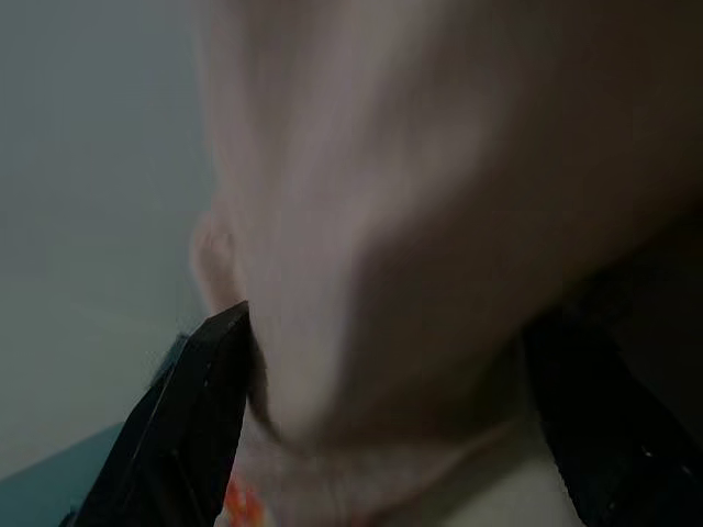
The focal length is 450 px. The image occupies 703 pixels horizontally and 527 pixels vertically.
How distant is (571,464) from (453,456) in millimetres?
24

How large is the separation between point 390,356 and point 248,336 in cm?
3.4

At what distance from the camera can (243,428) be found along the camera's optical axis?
9.8 centimetres

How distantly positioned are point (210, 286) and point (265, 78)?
0.250ft

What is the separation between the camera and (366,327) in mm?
63

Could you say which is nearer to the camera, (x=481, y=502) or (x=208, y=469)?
(x=208, y=469)

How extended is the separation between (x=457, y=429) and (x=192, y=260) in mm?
87

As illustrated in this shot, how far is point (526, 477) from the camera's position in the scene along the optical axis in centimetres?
9.9

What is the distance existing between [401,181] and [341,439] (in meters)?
0.05

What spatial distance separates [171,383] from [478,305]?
2.04 inches

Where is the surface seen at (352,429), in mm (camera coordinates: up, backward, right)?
(-32, -83, 0)

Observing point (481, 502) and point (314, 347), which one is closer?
point (314, 347)

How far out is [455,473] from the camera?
3.85 inches

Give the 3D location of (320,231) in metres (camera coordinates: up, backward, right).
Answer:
(0.004, -0.064, -0.005)

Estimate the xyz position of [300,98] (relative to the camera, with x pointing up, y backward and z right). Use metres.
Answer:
(0.023, -0.065, -0.008)

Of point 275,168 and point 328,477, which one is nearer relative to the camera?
point 275,168

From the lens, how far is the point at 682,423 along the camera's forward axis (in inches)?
2.69

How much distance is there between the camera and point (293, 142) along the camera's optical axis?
0.07 m

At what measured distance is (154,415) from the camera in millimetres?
71

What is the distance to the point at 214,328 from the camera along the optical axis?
0.08 meters

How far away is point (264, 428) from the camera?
0.304ft
